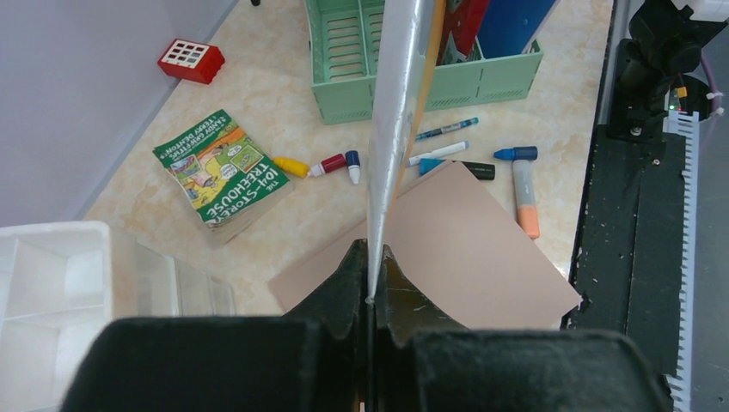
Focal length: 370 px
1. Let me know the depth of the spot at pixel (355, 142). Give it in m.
0.584
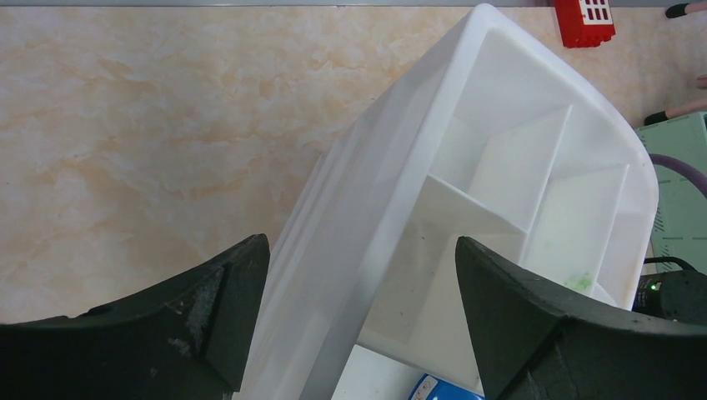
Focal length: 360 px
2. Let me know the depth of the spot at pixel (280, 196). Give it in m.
0.367
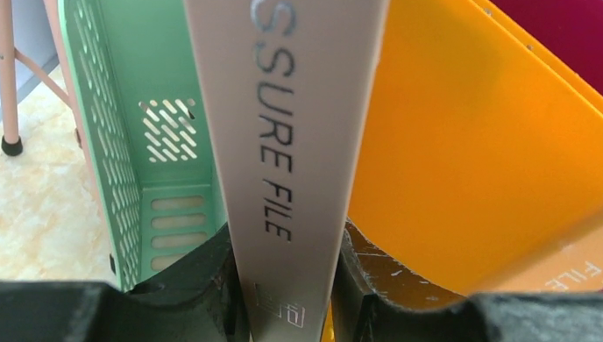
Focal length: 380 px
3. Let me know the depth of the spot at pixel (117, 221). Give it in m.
0.309
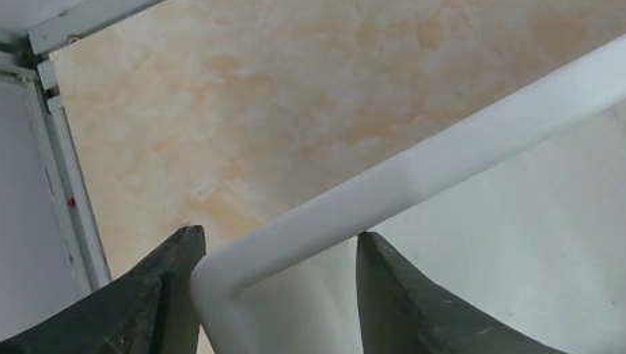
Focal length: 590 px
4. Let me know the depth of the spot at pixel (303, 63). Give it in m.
0.382
